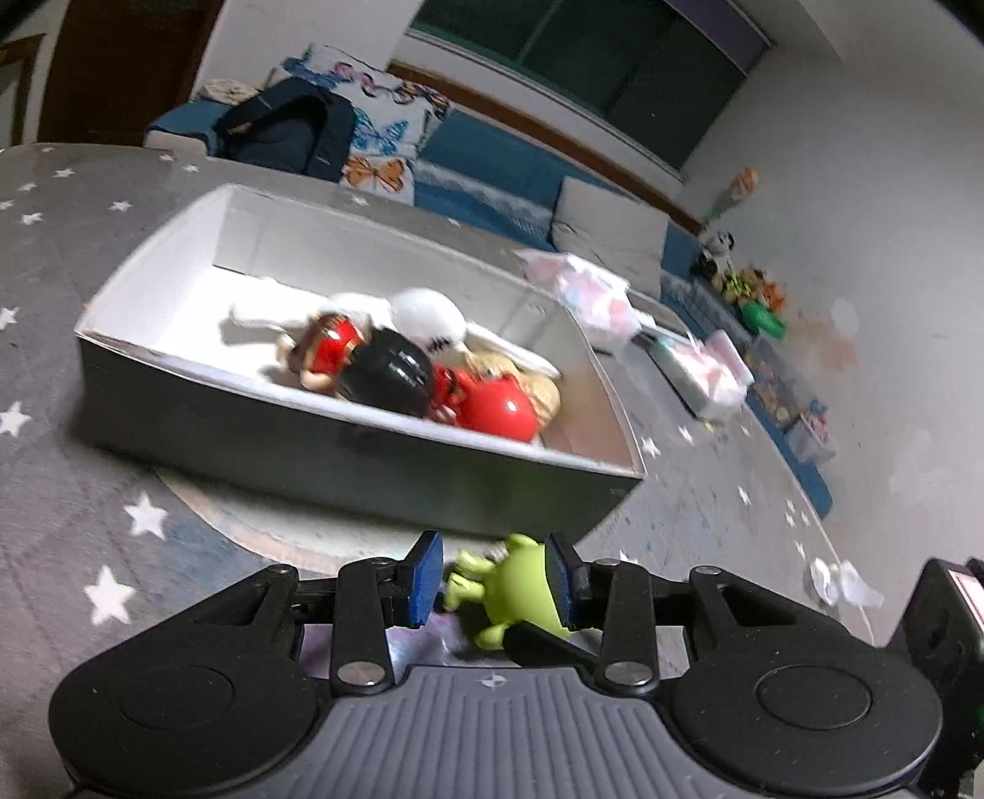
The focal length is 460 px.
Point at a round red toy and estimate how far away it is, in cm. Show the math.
Location: (497, 406)
Opposite edges: (466, 396), (535, 412)
Size in pixels = √((535 − 466)² + (412 − 396)²) = 71 px
Real size ≈ 4.2 cm
Depth = focal length × real size / size in pixels = 460 × 4.2 / 71 = 27.2 cm
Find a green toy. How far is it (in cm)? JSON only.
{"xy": [514, 592], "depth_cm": 18.3}
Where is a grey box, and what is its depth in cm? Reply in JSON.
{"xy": [179, 395], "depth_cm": 14.5}
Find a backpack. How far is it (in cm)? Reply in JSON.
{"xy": [299, 128], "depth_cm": 94.6}
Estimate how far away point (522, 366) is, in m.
0.32
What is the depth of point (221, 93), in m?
0.91
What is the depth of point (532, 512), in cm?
23.6
